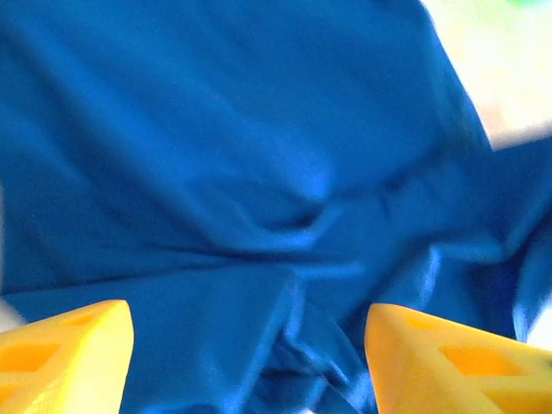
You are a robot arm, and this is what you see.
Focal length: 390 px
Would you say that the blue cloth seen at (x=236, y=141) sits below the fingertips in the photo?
No.
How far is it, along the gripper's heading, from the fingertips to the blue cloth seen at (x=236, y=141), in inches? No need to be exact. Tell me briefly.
Around 7 in forward.
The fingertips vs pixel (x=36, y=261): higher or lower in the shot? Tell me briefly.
In the shot, the fingertips appear lower than pixel (x=36, y=261).
